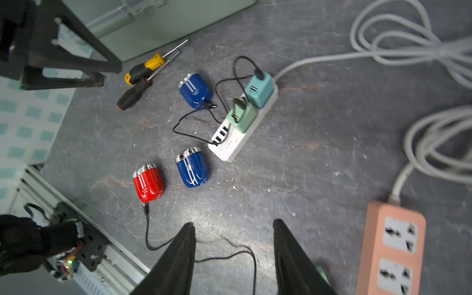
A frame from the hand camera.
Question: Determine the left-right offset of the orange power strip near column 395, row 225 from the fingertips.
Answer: Close to 21.2 centimetres right.

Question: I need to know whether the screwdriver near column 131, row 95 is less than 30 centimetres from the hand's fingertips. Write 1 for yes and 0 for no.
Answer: 0

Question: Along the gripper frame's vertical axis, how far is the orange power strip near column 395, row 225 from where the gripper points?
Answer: You'd move 9.8 centimetres down.

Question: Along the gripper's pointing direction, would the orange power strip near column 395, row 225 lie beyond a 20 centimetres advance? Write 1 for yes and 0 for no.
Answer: 0

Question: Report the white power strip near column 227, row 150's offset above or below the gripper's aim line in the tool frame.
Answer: Shift 5.6 centimetres down.

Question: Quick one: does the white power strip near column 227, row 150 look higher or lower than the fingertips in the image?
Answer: The white power strip near column 227, row 150 is higher in the image.

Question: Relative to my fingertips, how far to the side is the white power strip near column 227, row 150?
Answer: 1.1 centimetres left.

